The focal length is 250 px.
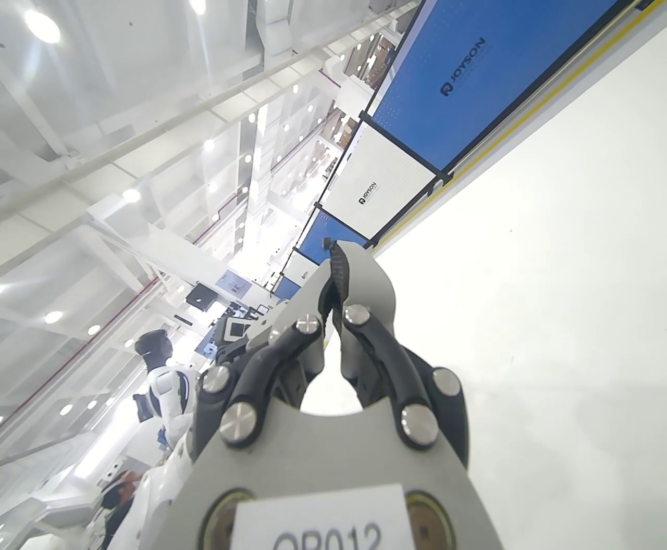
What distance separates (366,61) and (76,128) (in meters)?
8.20

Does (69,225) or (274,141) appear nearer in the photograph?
(69,225)

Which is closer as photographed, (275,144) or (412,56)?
(412,56)

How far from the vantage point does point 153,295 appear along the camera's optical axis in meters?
6.14

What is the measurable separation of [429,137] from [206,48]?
6039 mm

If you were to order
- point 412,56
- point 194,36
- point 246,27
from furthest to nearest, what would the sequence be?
point 246,27, point 194,36, point 412,56

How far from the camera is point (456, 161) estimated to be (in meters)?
2.13

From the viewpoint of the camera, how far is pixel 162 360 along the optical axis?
1529 millimetres

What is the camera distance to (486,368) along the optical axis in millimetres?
231

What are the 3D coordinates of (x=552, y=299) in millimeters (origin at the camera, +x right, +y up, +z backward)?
(194, -33, -214)

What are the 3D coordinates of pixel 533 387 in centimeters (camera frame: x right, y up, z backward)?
(15.5, -10.0, -18.7)

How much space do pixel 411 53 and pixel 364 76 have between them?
310.92 inches

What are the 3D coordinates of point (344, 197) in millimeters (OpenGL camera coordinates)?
(81, 814, -2909)

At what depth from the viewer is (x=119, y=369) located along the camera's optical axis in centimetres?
628.7

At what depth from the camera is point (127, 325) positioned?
5.99 m

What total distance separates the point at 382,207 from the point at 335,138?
20.291ft

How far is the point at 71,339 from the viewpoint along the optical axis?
17.501ft

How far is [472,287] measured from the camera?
31.4 cm

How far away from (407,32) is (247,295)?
178.50 inches

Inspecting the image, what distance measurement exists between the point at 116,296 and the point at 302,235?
5767 mm

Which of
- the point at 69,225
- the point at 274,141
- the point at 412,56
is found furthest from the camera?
the point at 274,141

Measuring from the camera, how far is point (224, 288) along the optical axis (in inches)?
183.65
